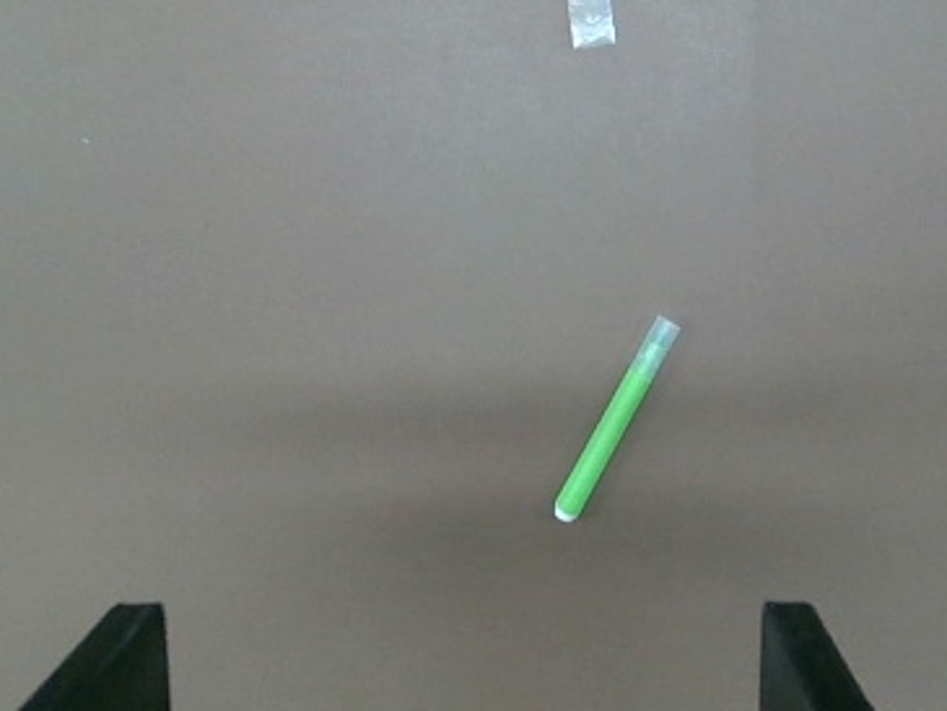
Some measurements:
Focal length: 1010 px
side shift to align with the green pen near <634, 387>: right 6.9 centimeters
side shift to align with the small pale scrap near <587, 11>: right 4.2 centimeters
range to the green pen near <634, 387>: 56.8 centimeters
forward TCP travel left to the small pale scrap near <587, 11>: 41.7 centimeters
Vertical direction from the gripper axis to the small pale scrap near <587, 11> in wrist view: up
